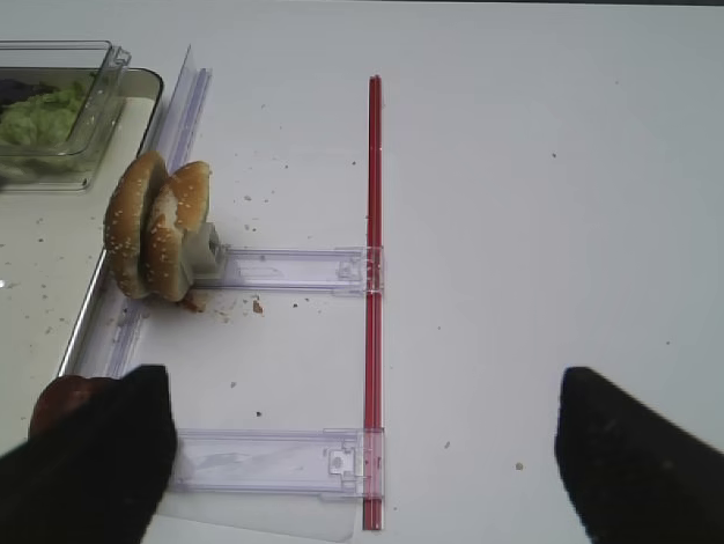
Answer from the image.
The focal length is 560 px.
When the spot at pixel (578,463) and the spot at pixel (69,225) are compared by distance to the camera, the closer is the spot at pixel (578,463).
Looking at the spot at pixel (641,370) and the spot at pixel (368,175), the camera sits closer to the spot at pixel (641,370).
The spot at pixel (112,458) is at a depth of 0.094 meters.
